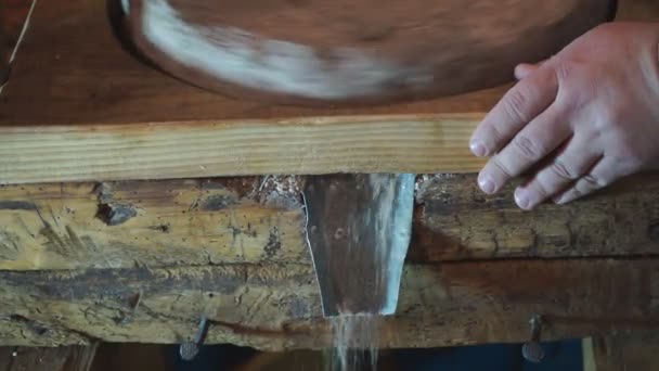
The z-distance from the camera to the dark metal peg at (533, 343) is 96.1cm.
